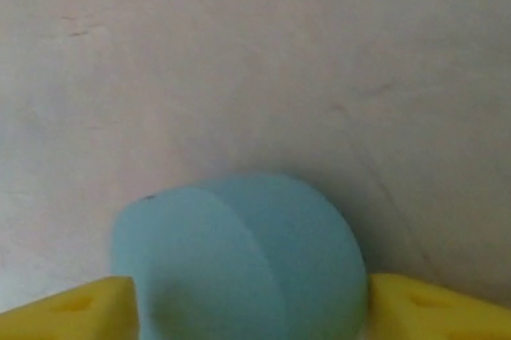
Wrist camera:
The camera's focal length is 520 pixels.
sideways and up-down end effector shift to the light-blue oval charging case located at <240, 296> ... left by 0 cm / up by 1 cm
the light-blue oval charging case located at <240, 296> depth value ... 8 cm
